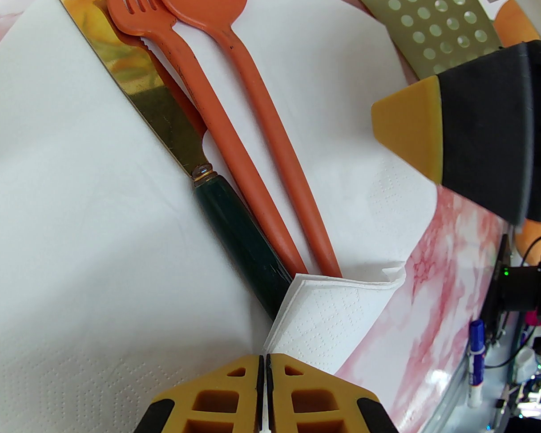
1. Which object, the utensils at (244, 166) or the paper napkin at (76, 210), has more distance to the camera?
utensils
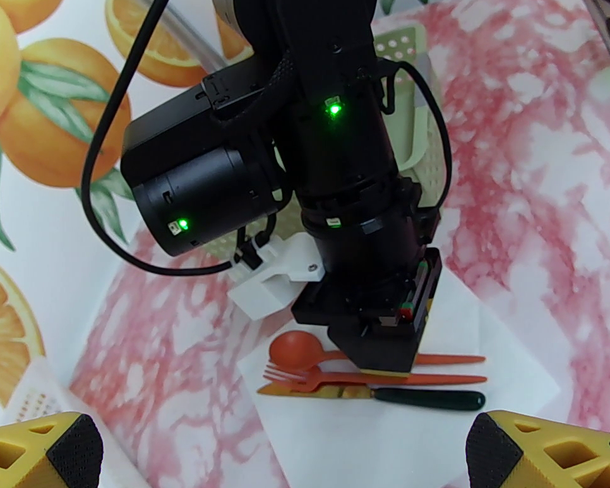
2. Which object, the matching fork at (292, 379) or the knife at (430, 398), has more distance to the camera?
matching fork
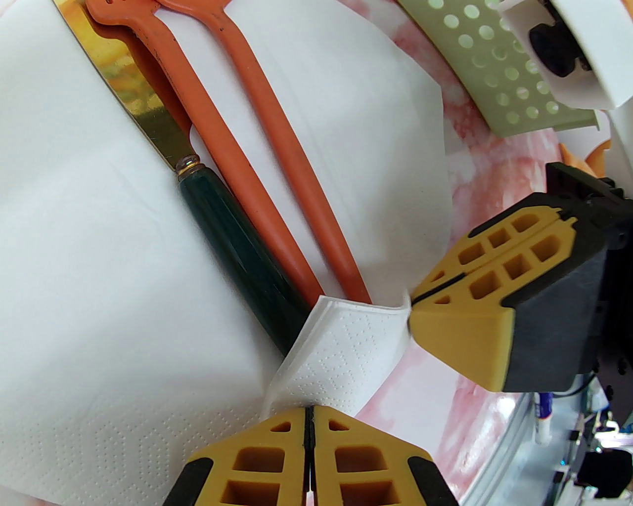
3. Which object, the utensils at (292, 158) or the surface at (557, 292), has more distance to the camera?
utensils at (292, 158)
